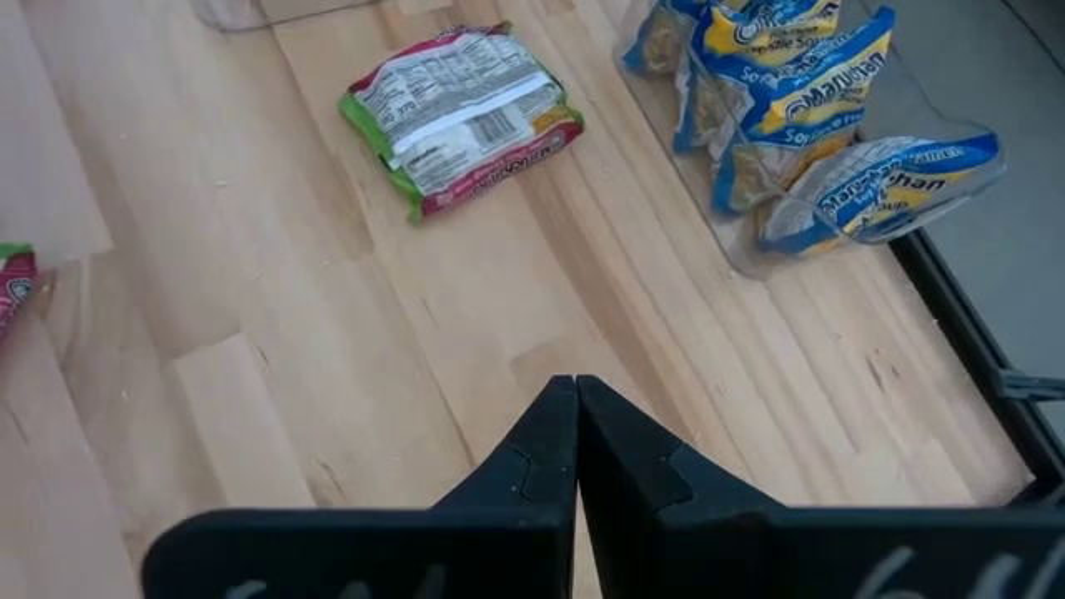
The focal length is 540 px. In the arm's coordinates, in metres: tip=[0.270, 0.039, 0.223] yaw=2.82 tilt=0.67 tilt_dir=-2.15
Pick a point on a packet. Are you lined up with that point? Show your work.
Packet: at (460, 113)
Going straight down, the gripper lands at: (471, 438)
Error right in the picture: about -0.017 m
Error up in the picture: about 0.205 m
Picture right, in the arm's axes = (cos(yaw), sin(yaw)) = (cos(2.82), sin(2.82)) = (-0.949, 0.316)
Picture up, in the arm's axes = (-sin(yaw), cos(yaw)) = (-0.316, -0.949)
Move = error right * picture right + error up * picture up = -0.017 * (-0.949, 0.316) + 0.205 * (-0.316, -0.949) = (-0.049, -0.200) m
Goal = tip + move = (0.270, 0.039) + (-0.049, -0.200) = (0.221, -0.161) m
Length of the move = sqrt((-0.049)^2 + (-0.200)^2) = 0.206 m
Lined up (within 0.02 m)? 0.206 >= 0.02, so no
